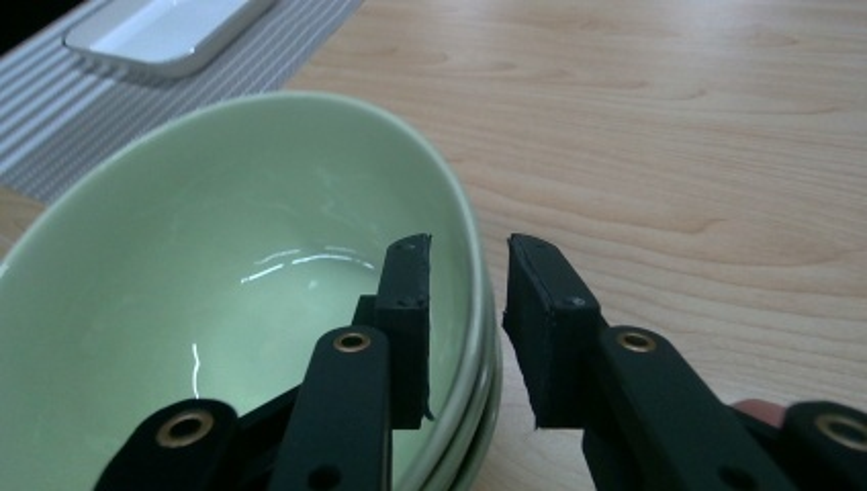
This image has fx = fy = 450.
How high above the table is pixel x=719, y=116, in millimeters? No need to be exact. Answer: 0 millimetres
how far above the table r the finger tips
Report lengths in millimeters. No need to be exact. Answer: 91 millimetres
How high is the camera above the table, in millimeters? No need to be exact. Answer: 188 millimetres
